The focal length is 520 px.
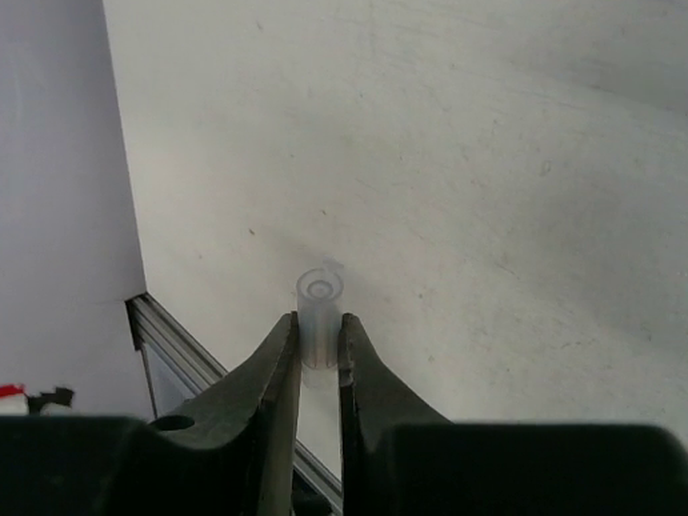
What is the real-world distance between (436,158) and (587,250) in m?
0.093

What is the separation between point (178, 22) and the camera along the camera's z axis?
17.24 inches

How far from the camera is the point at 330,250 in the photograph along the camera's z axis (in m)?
0.385

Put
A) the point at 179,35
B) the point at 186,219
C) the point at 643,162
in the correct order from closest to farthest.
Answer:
the point at 643,162 < the point at 179,35 < the point at 186,219

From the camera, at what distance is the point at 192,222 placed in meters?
0.541

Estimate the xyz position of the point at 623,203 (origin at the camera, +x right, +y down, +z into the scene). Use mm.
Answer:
(120, -23, 223)

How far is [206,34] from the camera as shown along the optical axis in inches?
16.29

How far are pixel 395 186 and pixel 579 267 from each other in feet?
0.385

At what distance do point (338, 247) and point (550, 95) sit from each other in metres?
0.186

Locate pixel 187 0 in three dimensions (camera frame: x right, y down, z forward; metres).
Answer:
(-0.125, -0.205, 0.417)

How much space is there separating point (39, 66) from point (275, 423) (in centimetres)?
61.9

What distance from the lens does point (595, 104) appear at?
8.60 inches

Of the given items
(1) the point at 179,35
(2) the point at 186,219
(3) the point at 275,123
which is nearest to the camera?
(3) the point at 275,123

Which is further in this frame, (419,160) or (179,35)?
(179,35)

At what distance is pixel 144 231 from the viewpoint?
65.0 cm

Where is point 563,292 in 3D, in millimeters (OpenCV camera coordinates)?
(108, 17, 257)

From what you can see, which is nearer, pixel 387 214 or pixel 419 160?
pixel 419 160

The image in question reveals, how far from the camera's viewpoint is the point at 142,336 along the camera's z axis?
0.804 metres

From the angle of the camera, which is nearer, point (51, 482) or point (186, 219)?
point (51, 482)

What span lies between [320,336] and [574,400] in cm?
19.6

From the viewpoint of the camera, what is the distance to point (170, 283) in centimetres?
64.4

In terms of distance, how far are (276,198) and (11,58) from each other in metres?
0.358

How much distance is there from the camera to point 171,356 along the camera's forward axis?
732 millimetres
